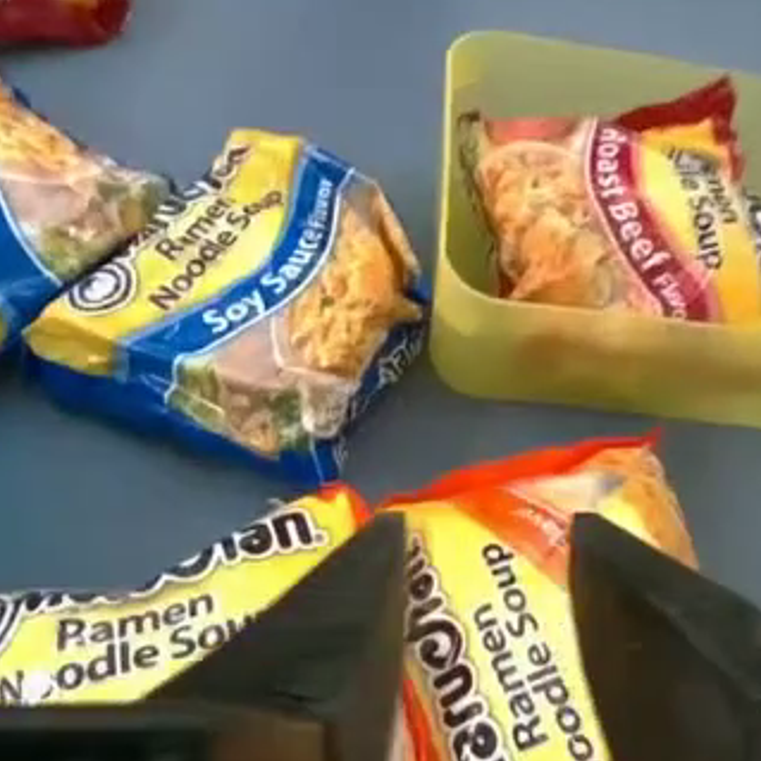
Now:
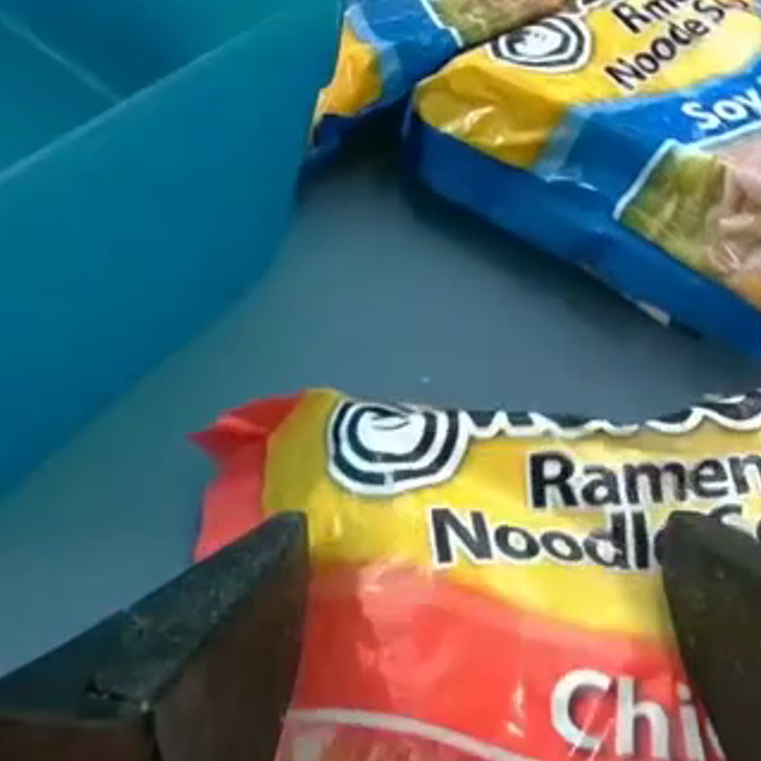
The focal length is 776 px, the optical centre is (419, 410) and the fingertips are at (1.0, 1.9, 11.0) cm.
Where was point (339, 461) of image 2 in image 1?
out of view
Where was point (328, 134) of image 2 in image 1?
out of view
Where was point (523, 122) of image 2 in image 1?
[95, 351]
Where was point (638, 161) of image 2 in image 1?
[167, 368]
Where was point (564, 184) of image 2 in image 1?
[134, 385]
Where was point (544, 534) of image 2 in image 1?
[61, 668]
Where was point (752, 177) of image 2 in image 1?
[231, 375]
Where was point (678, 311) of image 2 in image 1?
[222, 458]
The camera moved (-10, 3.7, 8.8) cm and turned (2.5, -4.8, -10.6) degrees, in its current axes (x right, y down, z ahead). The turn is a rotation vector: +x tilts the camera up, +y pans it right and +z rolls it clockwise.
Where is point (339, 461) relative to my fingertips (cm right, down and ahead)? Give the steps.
In image 1: out of view, so can't triangulate
Depth by eye ≈ 10.7 cm
Right of the camera = (x - centre x) * depth / focal length = (339 - 419) * 10.7 / 776 = -1.1 cm
Down from the camera = (y - centre y) * depth / focal length = (461 - 410) * 10.7 / 776 = 0.7 cm
Offset = (right, down, depth) - fingertips = (-1.1, 0.7, 10.7) - (1.0, 1.9, 11.0) = (-2.1, -1.2, -0.3) cm
Between the fingers? maybe
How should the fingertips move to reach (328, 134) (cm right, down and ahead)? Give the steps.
In image 1: out of view, so can't triangulate
Depth by eye ≈ 17.5 cm
Right of the camera = (x - centre x) * depth / focal length = (328 - 419) * 17.5 / 776 = -2.1 cm
Down from the camera = (y - centre y) * depth / focal length = (134 - 410) * 17.5 / 776 = -6.2 cm
Offset = (right, down, depth) - fingertips = (-2.1, -6.2, 17.5) - (1.0, 1.9, 11.0) = (-3.1, -8.1, 6.5) cm
Between the fingers? no
